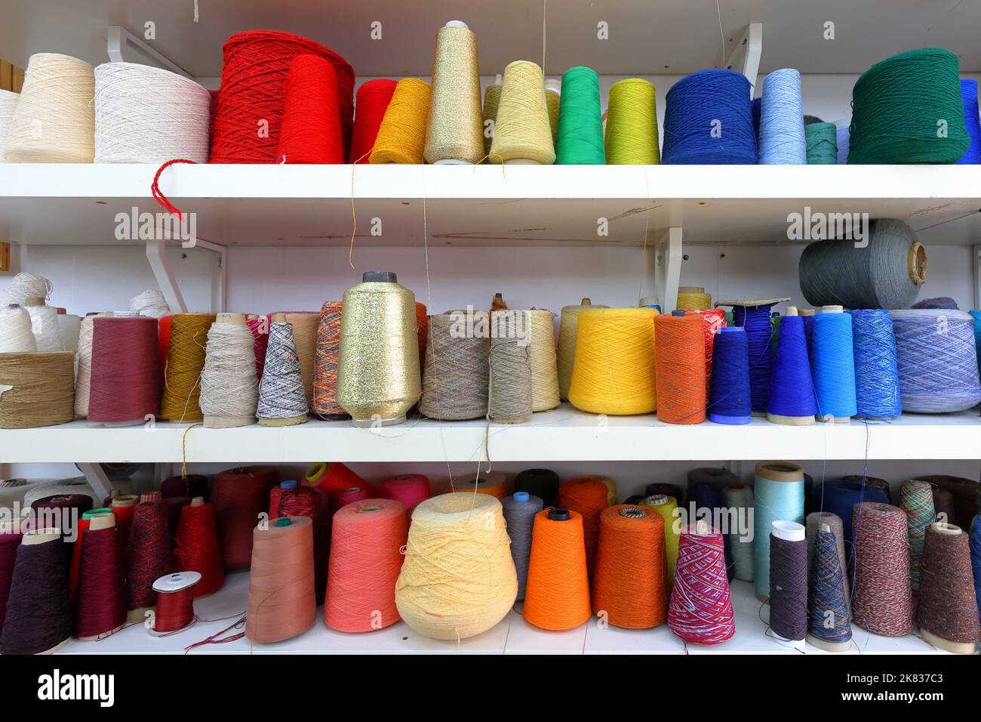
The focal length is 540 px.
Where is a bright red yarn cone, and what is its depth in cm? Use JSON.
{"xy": [311, 114], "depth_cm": 81.3}
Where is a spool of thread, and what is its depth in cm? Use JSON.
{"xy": [379, 352], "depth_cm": 74.5}
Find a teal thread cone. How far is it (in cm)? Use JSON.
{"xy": [579, 120], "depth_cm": 83.3}
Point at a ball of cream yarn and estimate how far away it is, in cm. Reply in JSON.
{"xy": [456, 567], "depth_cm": 76.0}
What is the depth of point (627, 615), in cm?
83.3
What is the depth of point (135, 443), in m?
0.79
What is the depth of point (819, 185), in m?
0.80
